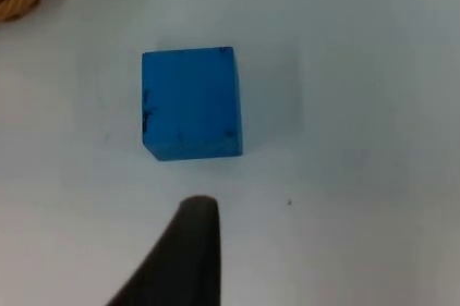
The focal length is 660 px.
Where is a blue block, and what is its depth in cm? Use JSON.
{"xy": [190, 85], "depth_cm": 34.7}
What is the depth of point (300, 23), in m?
0.41
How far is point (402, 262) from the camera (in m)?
0.36
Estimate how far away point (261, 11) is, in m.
0.41
